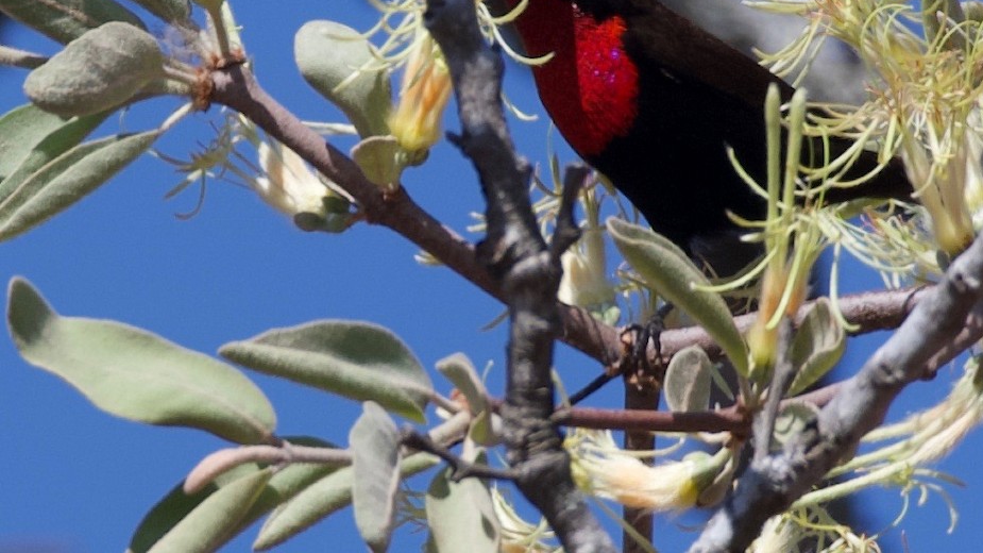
Question: i need the depth for the tubular flower at pixel (639, 475)
1) 261 cm
2) 66 cm
3) 33 cm
4) 131 cm
Answer: 3)

